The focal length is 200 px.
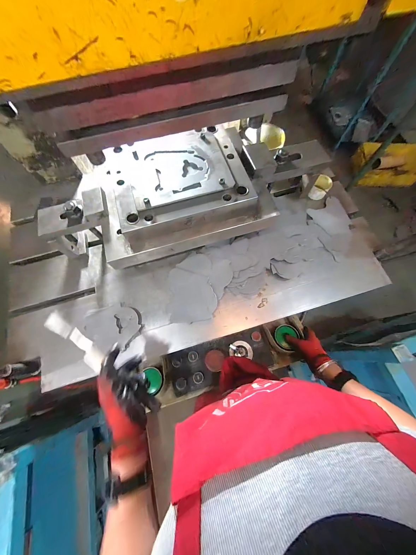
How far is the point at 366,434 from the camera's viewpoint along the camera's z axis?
0.188m

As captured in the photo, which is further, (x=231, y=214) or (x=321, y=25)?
(x=231, y=214)

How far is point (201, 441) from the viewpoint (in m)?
0.234

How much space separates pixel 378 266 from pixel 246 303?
42.1 centimetres

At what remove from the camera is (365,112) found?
1632mm

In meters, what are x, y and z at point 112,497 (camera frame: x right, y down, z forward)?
(-0.135, 0.310, 0.289)

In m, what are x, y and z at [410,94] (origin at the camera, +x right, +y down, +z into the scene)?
(1.221, -1.104, 1.234)

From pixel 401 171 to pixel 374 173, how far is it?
35.8cm

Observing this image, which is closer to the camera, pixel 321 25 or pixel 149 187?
pixel 321 25

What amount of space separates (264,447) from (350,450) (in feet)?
0.240

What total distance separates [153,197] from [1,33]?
35.9 centimetres

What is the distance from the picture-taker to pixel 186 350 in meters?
0.607

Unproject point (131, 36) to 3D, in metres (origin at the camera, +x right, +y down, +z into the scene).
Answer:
(-0.049, -0.154, 0.131)

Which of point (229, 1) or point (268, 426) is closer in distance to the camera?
point (229, 1)

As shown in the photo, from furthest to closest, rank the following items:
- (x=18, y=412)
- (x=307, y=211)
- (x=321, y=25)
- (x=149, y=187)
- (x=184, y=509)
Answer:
(x=18, y=412), (x=307, y=211), (x=149, y=187), (x=184, y=509), (x=321, y=25)

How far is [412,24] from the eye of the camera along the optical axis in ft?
3.874

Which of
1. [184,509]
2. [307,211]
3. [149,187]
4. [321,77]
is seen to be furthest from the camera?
[321,77]

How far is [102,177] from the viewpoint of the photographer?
20.45 inches

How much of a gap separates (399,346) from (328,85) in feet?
7.935

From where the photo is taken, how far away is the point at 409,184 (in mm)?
1735

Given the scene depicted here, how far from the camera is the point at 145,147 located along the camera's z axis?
0.519 meters

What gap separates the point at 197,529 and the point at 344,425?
158 mm

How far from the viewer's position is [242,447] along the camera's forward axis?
0.670ft
